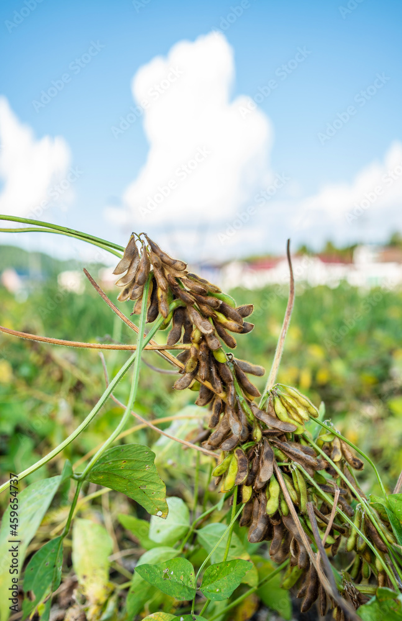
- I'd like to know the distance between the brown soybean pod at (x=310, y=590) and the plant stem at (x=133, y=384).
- roughly 9.9 inches
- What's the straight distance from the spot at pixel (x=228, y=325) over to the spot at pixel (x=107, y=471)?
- roughly 7.2 inches
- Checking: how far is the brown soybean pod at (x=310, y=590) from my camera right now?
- roughly 18.7 inches
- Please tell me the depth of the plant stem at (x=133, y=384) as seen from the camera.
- roughly 16.8 inches
